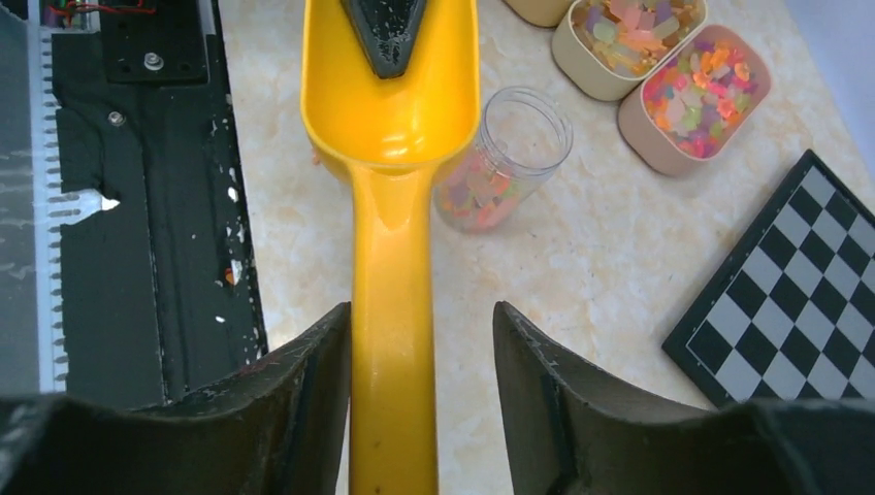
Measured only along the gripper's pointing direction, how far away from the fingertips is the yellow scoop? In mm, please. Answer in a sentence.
The forward distance from the fingertips along the gripper's axis to the yellow scoop is 68 mm.
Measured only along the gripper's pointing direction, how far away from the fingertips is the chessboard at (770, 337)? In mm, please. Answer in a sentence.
The forward distance from the fingertips along the gripper's axis to the chessboard is 119 mm.
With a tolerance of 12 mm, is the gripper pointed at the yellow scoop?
No.
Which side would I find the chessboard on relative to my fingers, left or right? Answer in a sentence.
From the hand's current position, the chessboard is to the right.
